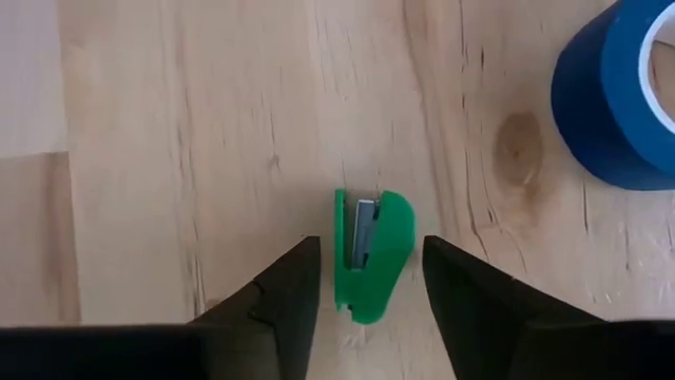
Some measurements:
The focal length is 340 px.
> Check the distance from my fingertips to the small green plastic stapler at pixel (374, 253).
4 millimeters
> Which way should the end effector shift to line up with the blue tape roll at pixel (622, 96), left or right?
right
